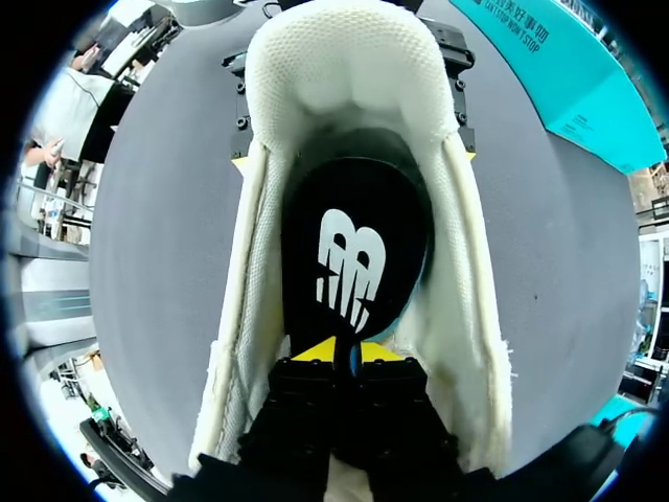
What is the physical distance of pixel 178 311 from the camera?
14.3cm

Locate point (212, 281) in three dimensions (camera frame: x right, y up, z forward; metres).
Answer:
(-0.102, -0.018, 0.142)

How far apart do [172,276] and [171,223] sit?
4.8 cm

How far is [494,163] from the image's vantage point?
132 mm

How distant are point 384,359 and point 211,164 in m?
0.190

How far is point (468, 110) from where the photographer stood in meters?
0.135

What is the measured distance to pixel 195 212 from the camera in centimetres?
14.6

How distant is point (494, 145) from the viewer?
13.2 cm

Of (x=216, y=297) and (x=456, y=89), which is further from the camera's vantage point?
(x=216, y=297)

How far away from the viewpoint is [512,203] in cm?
13.0

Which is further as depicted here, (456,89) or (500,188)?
(500,188)

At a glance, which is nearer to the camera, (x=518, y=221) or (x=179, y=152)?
(x=518, y=221)

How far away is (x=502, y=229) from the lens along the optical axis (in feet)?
0.426

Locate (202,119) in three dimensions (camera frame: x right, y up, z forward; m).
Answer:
(-0.149, 0.139, 0.152)

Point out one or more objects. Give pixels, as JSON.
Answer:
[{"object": "black insole", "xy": [355, 252]}]

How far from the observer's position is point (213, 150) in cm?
14.8

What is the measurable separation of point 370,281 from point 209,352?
144 millimetres

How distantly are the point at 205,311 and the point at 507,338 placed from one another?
23.3 cm
